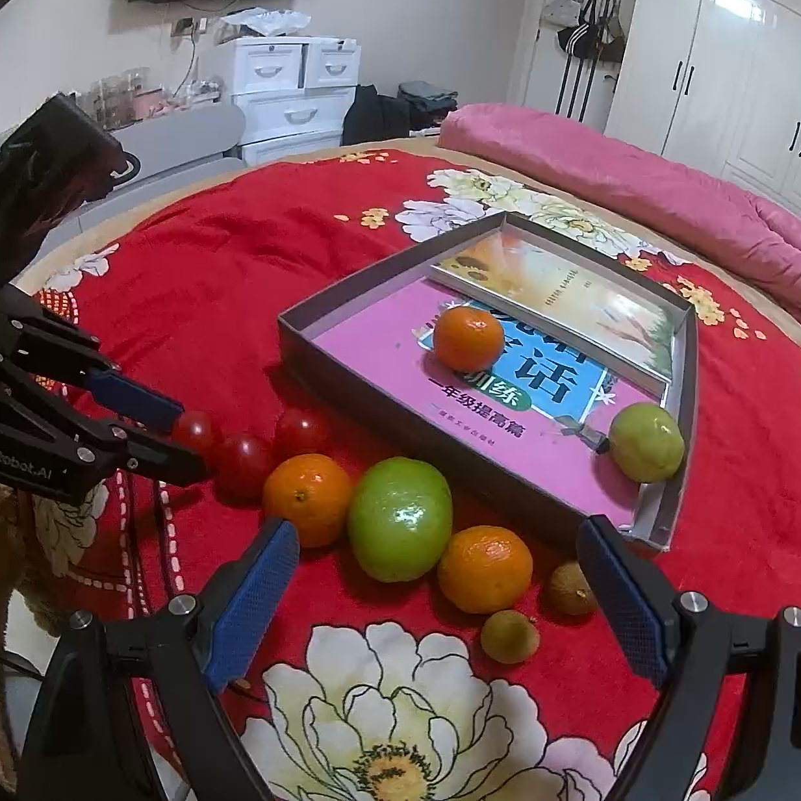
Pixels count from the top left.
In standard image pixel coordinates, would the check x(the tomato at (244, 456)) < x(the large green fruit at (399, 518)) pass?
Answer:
Yes.
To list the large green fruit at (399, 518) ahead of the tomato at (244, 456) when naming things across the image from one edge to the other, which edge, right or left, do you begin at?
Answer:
Right.
